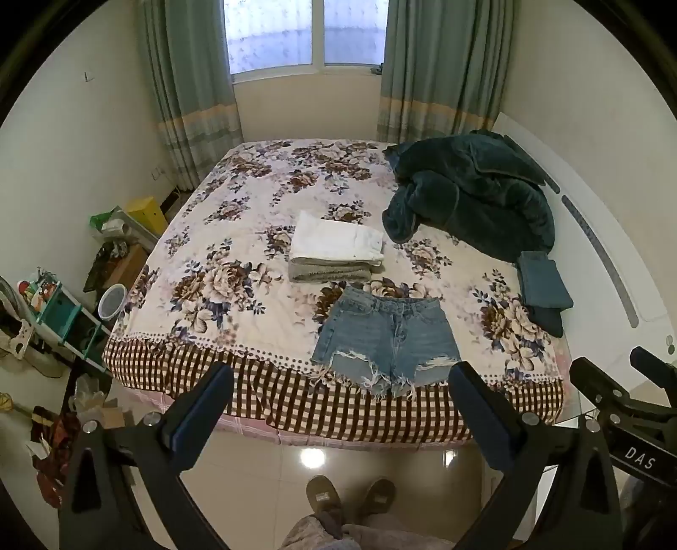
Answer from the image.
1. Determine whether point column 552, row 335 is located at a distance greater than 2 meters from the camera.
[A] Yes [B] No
[B]
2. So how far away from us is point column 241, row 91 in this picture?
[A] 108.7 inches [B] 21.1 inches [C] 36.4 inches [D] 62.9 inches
[D]
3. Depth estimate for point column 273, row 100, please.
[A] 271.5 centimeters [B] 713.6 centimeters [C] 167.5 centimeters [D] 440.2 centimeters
[C]
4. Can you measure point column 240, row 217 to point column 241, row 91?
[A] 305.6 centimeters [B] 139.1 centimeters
[B]
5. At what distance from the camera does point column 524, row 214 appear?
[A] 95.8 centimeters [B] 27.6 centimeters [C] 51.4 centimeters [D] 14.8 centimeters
[A]
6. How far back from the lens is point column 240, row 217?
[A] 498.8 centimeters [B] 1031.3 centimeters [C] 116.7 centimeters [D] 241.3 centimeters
[C]
